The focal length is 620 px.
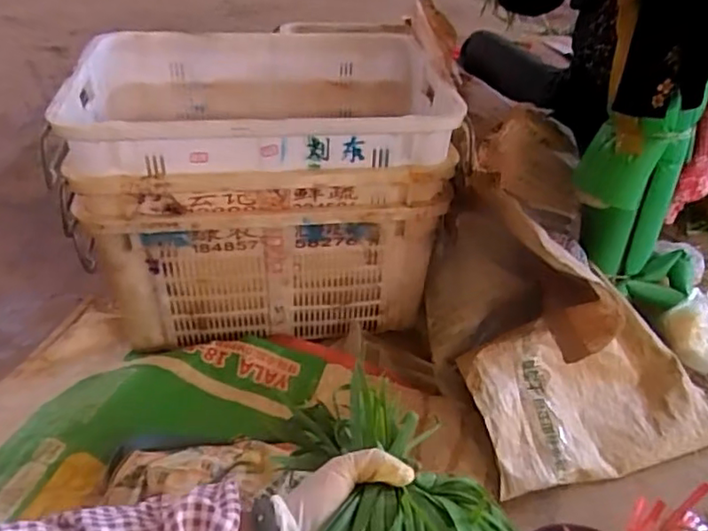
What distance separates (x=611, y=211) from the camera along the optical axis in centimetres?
124.6

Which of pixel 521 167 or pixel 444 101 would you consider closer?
pixel 444 101

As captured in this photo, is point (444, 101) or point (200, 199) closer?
point (200, 199)

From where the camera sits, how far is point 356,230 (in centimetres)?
115.0

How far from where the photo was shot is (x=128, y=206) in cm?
102.5

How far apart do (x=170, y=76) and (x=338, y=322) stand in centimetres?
63.7

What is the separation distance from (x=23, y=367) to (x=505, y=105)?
1.24m

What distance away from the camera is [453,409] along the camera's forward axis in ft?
3.78

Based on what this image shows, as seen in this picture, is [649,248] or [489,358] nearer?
[489,358]

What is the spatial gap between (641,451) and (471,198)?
573mm

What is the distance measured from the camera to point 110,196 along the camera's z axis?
1012 mm

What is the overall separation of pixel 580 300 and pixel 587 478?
319 millimetres

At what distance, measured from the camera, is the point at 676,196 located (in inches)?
50.52

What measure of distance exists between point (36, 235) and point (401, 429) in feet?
4.84

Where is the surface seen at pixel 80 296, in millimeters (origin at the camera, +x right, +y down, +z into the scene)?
(-621, 70, 1429)

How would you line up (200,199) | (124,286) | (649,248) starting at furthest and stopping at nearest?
1. (649,248)
2. (124,286)
3. (200,199)

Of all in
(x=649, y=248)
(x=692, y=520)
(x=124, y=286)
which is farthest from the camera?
(x=649, y=248)

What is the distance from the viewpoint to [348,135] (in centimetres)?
103.5

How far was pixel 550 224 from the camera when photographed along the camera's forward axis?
4.282 ft

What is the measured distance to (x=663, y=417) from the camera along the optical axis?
1137 mm

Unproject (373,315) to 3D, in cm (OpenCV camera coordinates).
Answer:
(4.1, 10.6, 131.8)

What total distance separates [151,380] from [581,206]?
0.93 m

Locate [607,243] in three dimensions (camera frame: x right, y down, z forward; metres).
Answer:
(0.543, -0.048, 1.300)
